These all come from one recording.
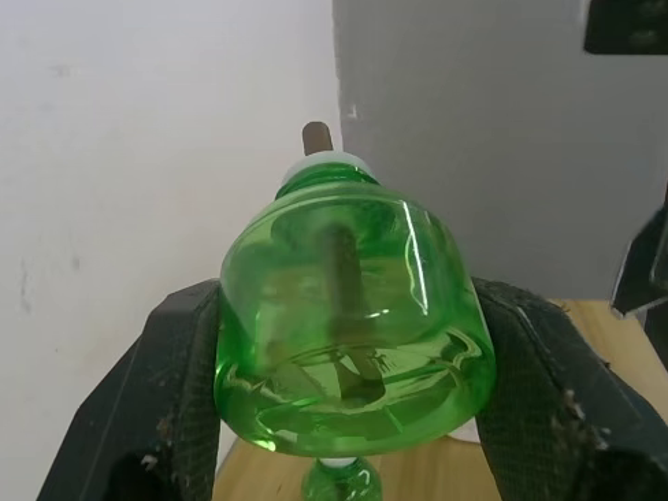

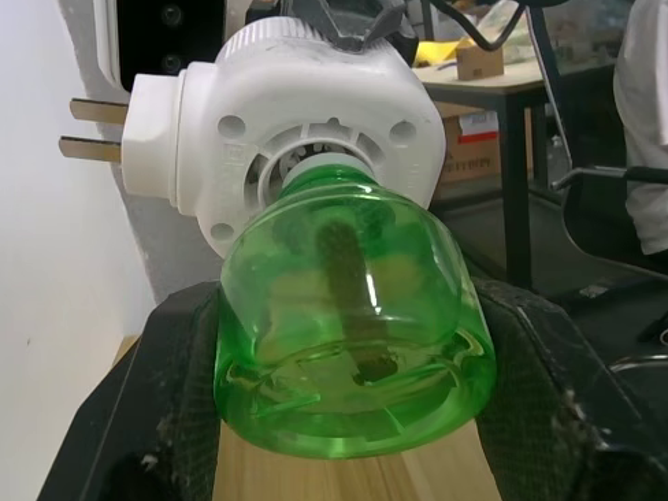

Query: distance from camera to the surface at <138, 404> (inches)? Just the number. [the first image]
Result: 2.5
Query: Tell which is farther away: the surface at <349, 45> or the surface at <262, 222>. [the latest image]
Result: surface at <349, 45>
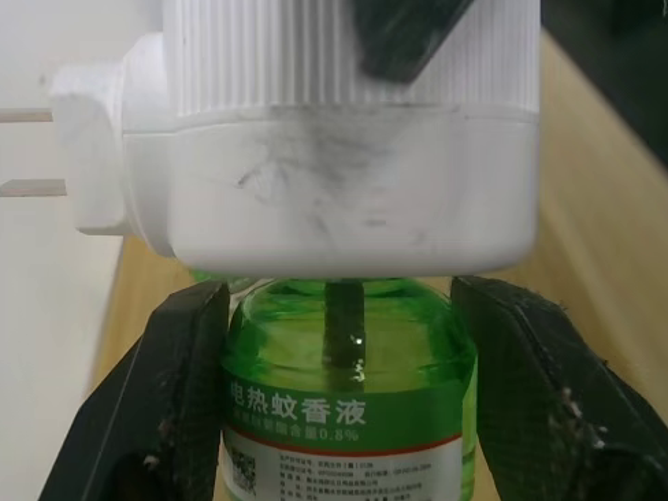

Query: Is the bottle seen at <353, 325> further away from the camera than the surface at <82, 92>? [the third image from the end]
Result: no
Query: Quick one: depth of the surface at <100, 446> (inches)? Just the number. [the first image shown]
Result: 2.3
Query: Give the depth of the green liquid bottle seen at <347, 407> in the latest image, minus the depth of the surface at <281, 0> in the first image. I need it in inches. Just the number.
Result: -14.4
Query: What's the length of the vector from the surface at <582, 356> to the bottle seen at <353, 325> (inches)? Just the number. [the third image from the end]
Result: 1.1
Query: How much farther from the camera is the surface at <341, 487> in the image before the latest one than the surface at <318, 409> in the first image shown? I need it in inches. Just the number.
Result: 9.5
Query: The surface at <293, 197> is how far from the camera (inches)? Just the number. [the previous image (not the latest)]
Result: 3.5
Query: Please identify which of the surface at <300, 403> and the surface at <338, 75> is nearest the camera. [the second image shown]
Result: surface at <300, 403>
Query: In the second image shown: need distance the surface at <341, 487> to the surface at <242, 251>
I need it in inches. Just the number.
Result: 10.7
